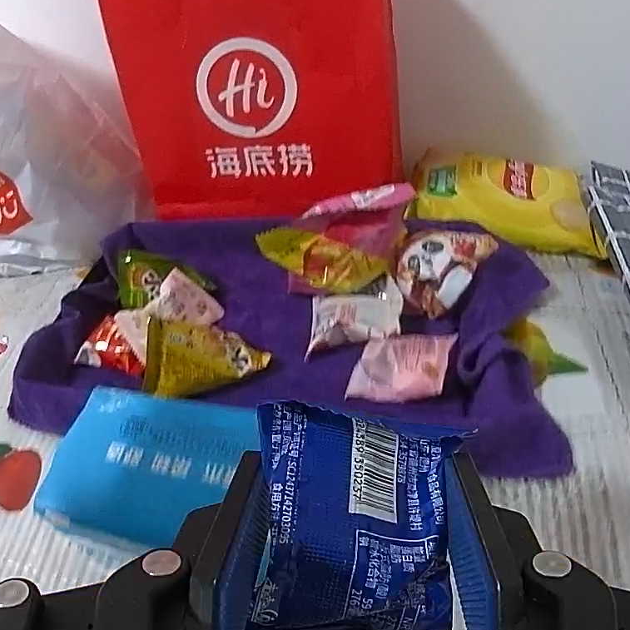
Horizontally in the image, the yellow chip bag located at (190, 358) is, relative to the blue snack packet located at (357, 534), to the left.
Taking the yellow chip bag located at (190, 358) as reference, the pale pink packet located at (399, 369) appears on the right side in the photo.
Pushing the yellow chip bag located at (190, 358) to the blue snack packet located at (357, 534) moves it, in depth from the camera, closer
